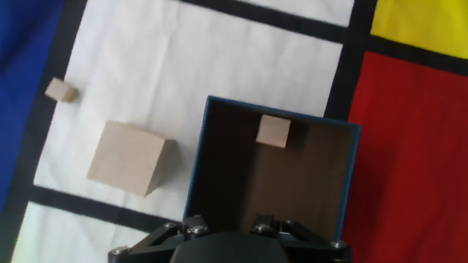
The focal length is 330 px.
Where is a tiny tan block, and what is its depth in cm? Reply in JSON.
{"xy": [61, 89], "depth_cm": 35.6}
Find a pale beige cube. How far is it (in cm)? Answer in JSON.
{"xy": [129, 158], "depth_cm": 31.5}
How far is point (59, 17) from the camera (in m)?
0.372
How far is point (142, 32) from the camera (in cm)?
37.6
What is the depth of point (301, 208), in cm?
37.4
